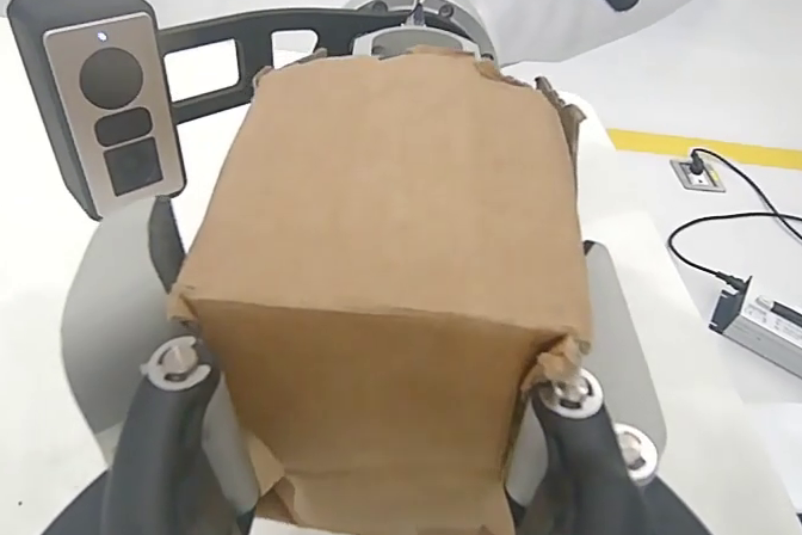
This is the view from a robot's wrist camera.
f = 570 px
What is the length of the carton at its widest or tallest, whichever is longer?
11.4 cm
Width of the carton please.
6.8 cm
